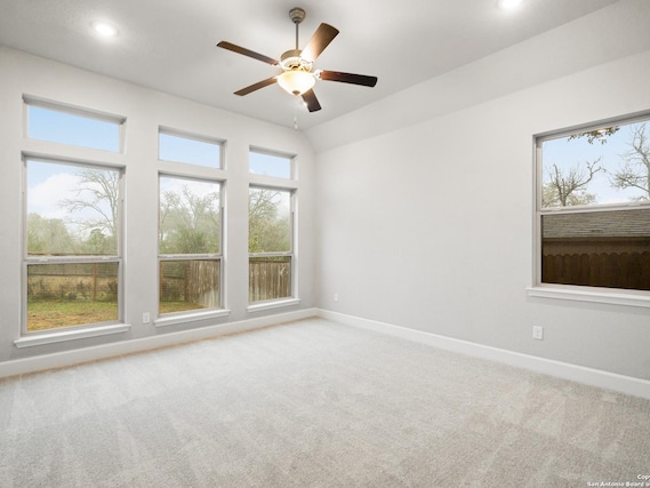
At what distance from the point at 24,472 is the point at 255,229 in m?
3.66

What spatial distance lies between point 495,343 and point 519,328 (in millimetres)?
307

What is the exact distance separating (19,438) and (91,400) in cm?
54

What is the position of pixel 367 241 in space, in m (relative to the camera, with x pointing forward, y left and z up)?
(4.98, -0.61, 0.03)

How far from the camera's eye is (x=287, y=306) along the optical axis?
211 inches

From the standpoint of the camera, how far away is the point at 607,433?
2264mm

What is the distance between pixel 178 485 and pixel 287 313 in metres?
3.58

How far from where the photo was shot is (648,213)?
9.48ft

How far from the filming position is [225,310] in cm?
465

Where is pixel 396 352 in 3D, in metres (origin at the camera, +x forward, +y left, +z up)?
(3.90, -0.82, -1.23)

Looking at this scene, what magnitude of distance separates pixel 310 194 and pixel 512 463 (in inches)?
177

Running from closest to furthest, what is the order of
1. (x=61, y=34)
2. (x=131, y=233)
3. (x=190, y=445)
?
(x=190, y=445)
(x=61, y=34)
(x=131, y=233)

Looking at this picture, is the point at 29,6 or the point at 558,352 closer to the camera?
the point at 29,6

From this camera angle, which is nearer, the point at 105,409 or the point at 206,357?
the point at 105,409

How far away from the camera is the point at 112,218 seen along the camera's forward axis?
3884 millimetres

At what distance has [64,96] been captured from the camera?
135 inches

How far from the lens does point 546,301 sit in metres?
3.33

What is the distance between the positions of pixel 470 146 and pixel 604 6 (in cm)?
153

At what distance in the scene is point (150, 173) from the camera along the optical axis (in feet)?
13.2

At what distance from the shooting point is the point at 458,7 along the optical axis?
2647mm

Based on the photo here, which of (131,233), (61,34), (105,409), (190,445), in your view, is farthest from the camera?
(131,233)

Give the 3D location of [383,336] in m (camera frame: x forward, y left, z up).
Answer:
(4.54, -0.77, -1.23)

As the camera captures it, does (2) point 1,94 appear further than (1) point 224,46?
Yes
